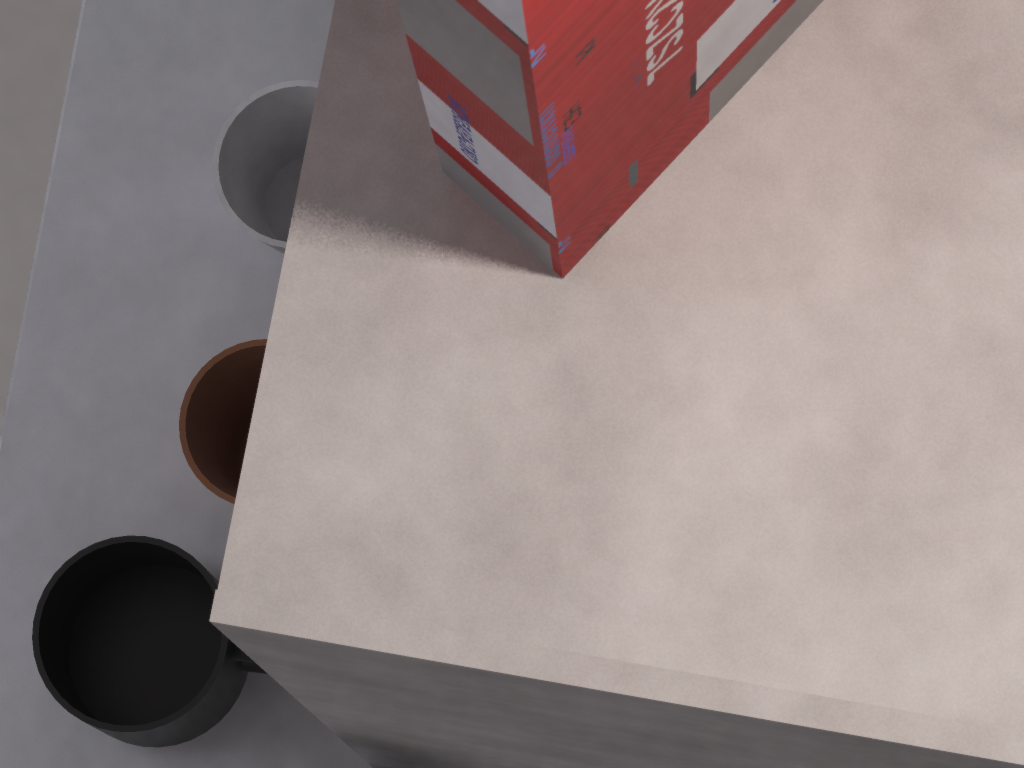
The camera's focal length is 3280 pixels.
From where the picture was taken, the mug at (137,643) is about 1.6 metres away.
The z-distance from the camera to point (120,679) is 1.6 metres.
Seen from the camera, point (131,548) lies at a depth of 1.5 metres.
